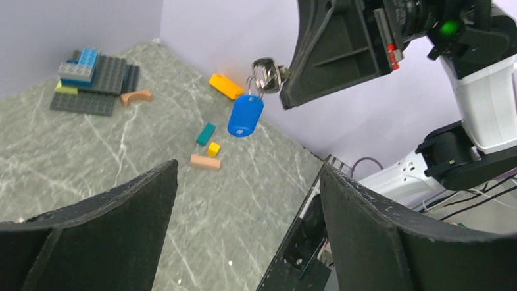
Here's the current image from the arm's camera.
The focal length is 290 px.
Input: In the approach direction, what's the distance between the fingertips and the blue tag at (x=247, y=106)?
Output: 0.068 m or so.
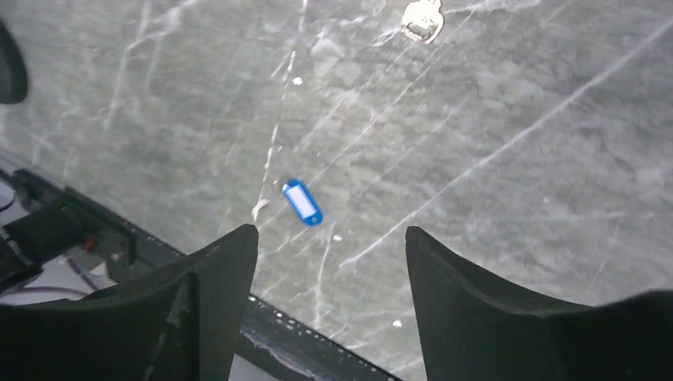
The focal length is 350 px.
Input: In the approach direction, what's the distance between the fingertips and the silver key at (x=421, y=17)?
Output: 0.144 m or so.
